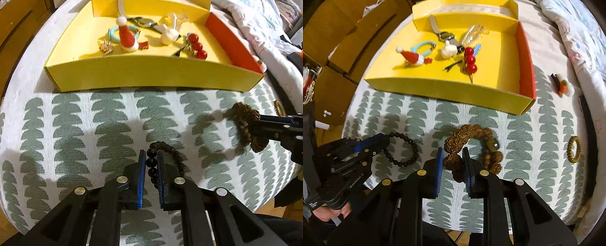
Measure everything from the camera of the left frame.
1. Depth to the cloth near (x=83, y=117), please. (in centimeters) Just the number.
16.6
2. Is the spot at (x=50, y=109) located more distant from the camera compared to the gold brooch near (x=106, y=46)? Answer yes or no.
No
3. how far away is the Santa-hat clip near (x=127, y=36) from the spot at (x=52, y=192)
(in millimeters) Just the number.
231
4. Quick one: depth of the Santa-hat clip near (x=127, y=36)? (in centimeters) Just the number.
16.5
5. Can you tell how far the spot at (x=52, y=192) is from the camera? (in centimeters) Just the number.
11.9
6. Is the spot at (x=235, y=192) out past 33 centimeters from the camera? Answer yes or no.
No
